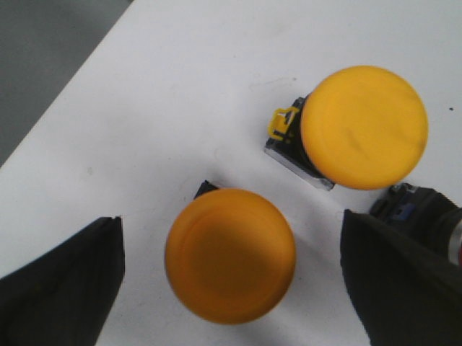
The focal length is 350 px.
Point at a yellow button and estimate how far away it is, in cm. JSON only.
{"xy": [364, 125], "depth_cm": 10.7}
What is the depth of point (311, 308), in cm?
17.7
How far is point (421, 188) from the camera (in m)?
0.158
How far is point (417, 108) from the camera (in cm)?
10.9
